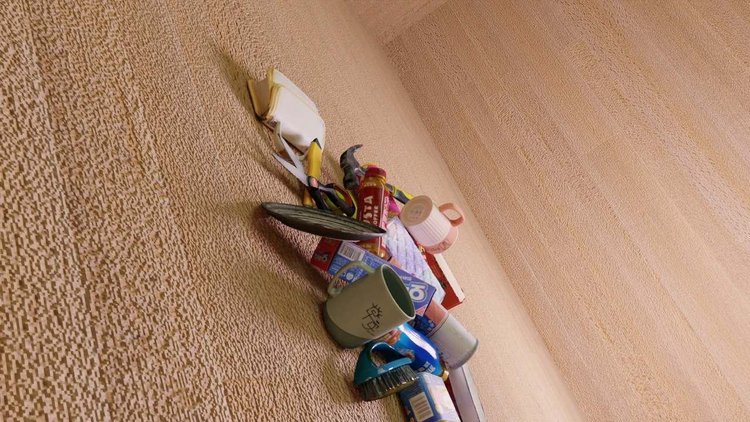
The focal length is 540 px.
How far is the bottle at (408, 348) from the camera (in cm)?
86.5
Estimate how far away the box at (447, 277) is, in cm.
130.4
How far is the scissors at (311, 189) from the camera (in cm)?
89.2
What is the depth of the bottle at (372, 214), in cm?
96.3
